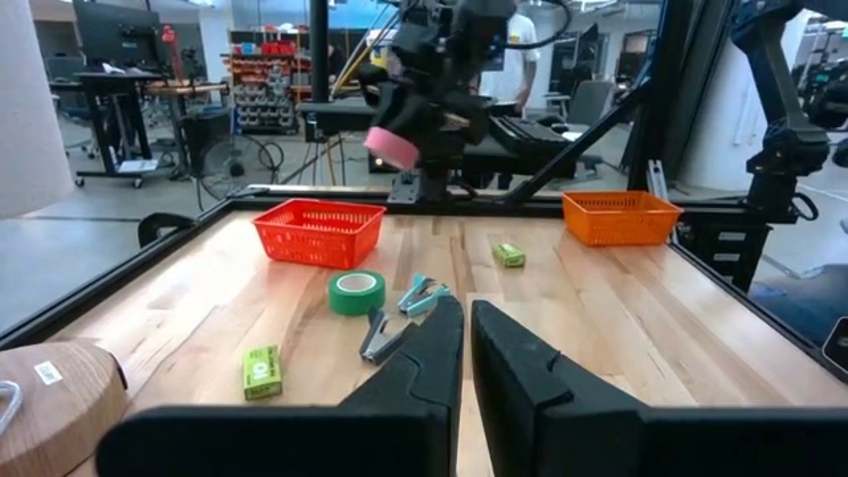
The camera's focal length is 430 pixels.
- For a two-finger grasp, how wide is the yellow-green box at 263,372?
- 0.029 m, roughly.
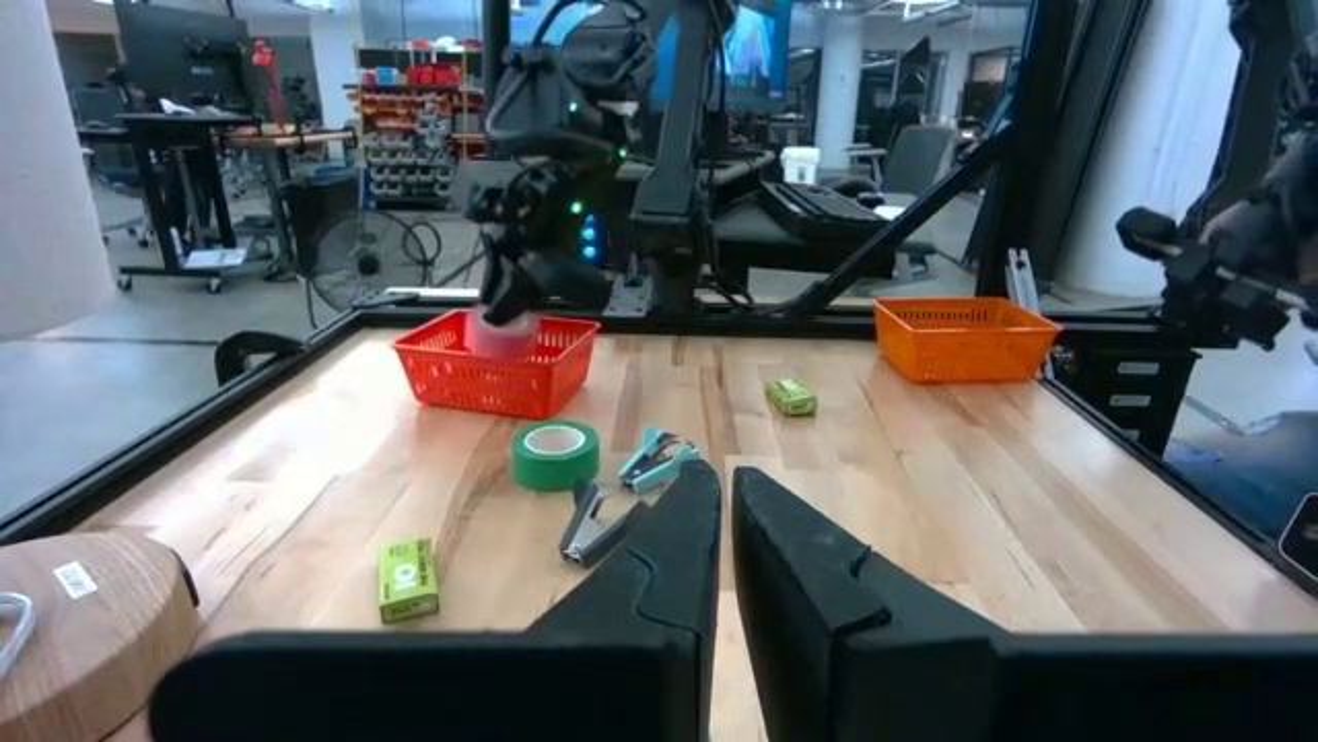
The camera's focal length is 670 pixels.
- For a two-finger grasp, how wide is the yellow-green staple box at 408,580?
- 0.028 m, roughly.
